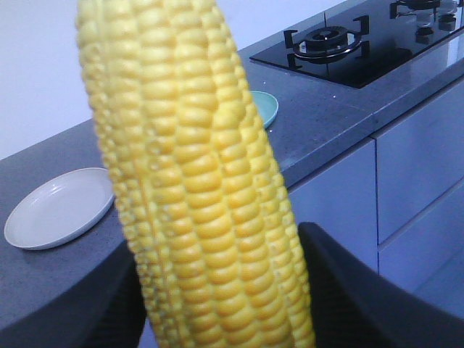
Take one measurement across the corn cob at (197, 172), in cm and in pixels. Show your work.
Physical span ≈ 4.2 cm
Edges: (116, 195), (272, 151)
Apparent span = sqrt((272 - 116)^2 + (195 - 151)^2) = 162 px
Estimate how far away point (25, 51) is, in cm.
89.6
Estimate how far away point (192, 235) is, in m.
0.083
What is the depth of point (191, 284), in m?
0.084
